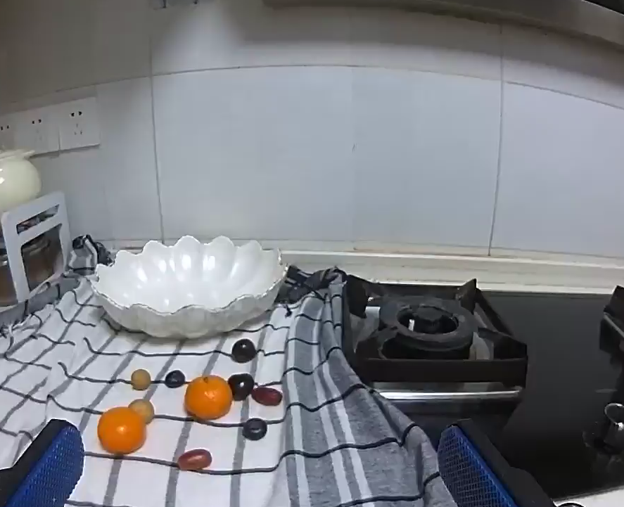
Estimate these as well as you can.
What's the depth to pixel <47, 357>, in mm? Number only.
471
Tell me which of pixel <271, 94> and pixel <249, 377> is more distant from the lens.
pixel <271, 94>
From the camera, how far is pixel <389, 26>, in mm? Number only.
626
